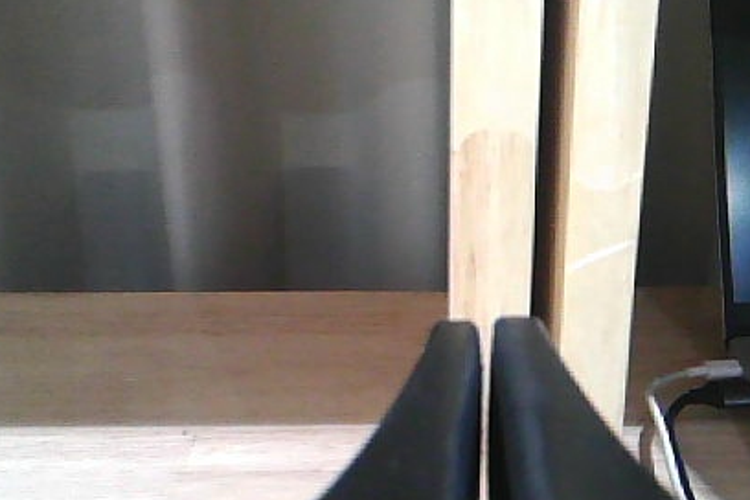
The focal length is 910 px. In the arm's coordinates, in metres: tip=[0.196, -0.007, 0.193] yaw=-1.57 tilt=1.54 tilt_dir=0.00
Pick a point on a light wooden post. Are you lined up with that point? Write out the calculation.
Light wooden post: pixel (502, 30)
Going straight down, the gripper lands: below the image
Offset right in the image ≈ 0.006 m
Offset up in the image ≈ 0.100 m
Image right, in the arm's axes = (cos(yaw), sin(yaw)) = (cos(-1.57), sin(-1.57)) = (0.001, -1.000)
Image up, in the arm's axes = (-sin(yaw), cos(yaw)) = (1.000, 0.001)
Move = offset right · image right + offset up · image up = 0.006 · (0.001, -1.000) + 0.100 · (1.000, 0.001) = (0.100, -0.006) m
Goal = tip + move = (0.196, -0.007) + (0.100, -0.006) = (0.296, -0.013) m
Length of the move = √(0.100² + (-0.006)²) = 0.100 m
Lined up (within 0.02 m)? 0.100 ≥ 0.02, so no
